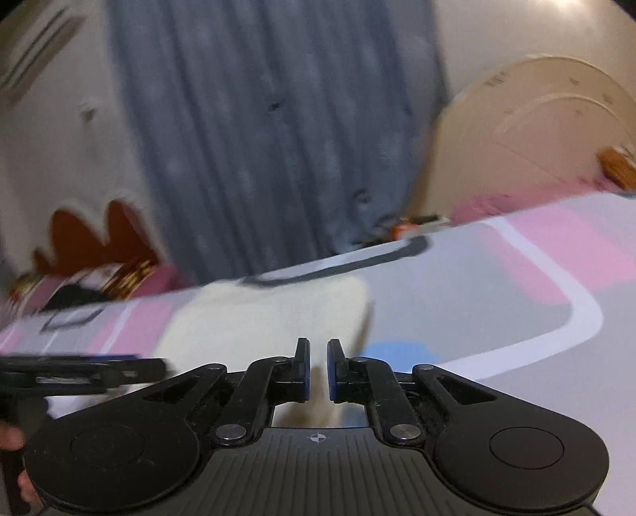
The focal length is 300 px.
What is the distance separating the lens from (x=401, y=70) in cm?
80.6

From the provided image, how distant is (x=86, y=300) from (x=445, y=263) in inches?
47.20

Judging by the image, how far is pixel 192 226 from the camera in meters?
1.191

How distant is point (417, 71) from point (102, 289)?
148.7 centimetres

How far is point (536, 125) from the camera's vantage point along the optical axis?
0.869 metres

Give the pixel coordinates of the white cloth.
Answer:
(270,317)

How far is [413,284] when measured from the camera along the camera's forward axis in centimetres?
26.0

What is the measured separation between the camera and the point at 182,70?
2.837 ft

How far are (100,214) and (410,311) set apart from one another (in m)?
1.666

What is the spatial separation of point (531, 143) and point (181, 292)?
134.8 cm

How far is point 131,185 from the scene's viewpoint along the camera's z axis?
3.913 ft

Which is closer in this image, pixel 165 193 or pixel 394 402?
pixel 394 402

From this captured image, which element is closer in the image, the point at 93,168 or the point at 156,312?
the point at 156,312

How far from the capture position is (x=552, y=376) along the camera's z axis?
133 mm

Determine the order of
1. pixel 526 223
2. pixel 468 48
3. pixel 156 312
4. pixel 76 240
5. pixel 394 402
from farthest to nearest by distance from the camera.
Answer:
pixel 76 240 > pixel 468 48 > pixel 156 312 > pixel 526 223 > pixel 394 402

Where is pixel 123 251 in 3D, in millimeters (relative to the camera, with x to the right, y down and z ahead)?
(-1056, -129, 1325)

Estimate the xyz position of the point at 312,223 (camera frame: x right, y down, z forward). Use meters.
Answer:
(-0.027, -0.210, 1.172)

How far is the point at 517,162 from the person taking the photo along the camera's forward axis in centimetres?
96.9
